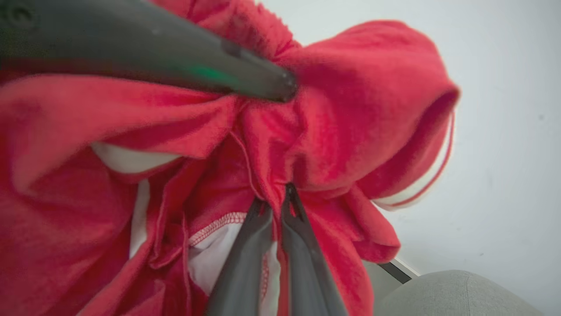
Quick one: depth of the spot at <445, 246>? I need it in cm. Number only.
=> 61.0
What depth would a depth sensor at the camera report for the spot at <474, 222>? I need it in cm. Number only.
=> 54.6
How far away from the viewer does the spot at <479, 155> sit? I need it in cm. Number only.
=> 49.6
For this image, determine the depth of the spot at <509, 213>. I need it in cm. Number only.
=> 49.4
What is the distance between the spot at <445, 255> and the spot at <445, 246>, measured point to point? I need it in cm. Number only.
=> 3.0
